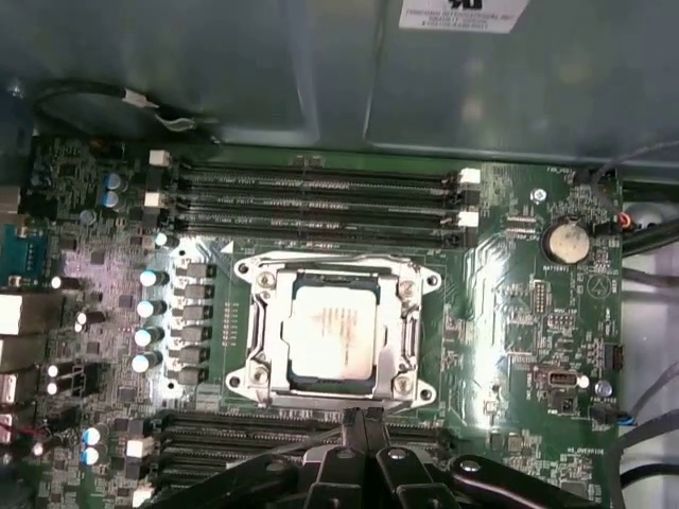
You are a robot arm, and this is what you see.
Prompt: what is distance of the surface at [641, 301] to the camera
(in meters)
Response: Estimated at 0.227 m.

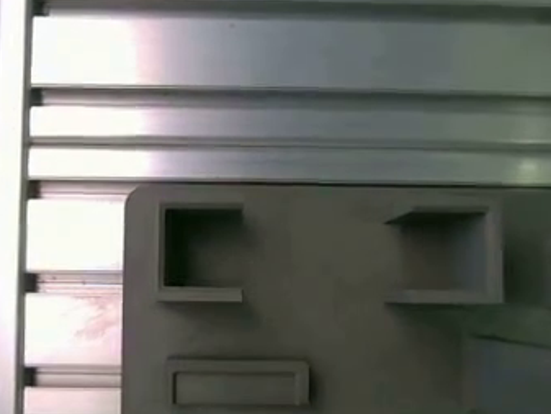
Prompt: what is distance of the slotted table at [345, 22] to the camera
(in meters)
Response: Estimated at 0.293 m.

